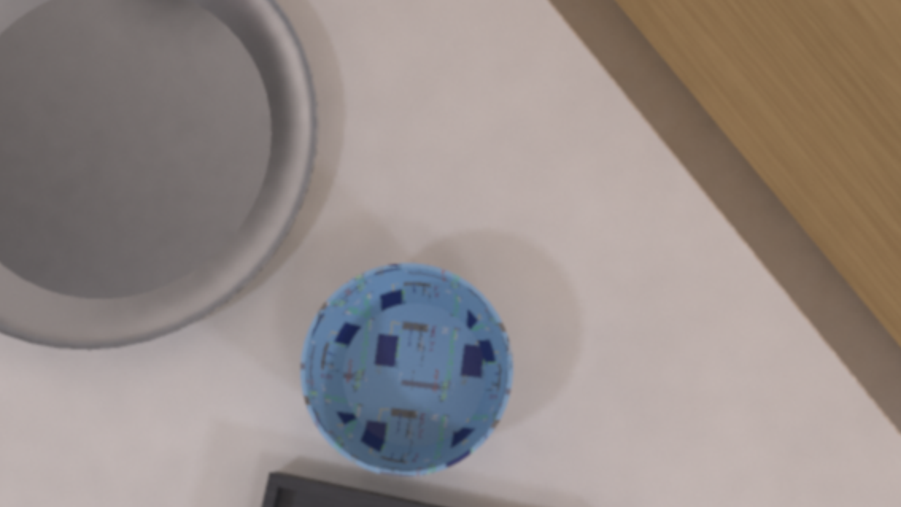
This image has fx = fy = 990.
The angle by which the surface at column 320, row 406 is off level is 81 degrees.
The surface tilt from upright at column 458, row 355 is 90 degrees.
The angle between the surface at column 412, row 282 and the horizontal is 77 degrees.
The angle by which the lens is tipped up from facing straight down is 11 degrees.
